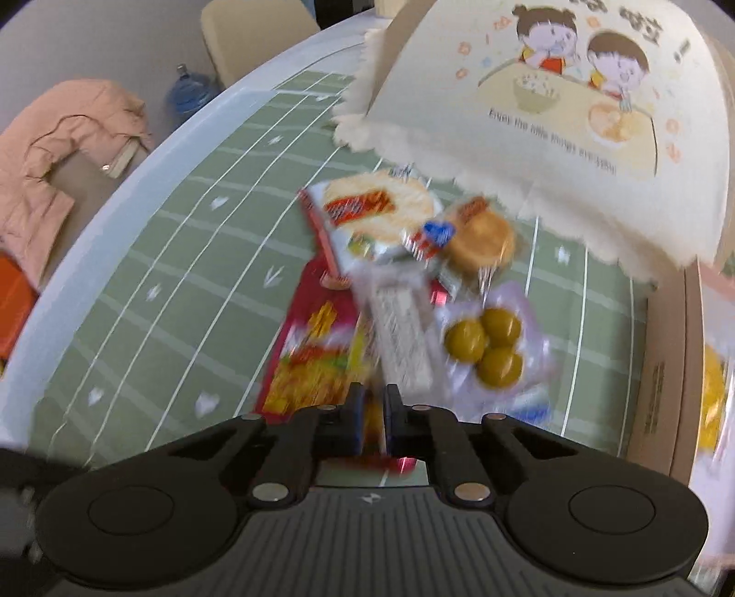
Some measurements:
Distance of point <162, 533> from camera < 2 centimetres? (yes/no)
no
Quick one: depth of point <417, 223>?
23.3 centimetres
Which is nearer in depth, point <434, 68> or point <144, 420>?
point <144, 420>
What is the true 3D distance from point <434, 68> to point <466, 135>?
7.2 centimetres
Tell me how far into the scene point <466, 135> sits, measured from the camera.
26.3 centimetres
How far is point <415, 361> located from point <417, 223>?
10.3 centimetres
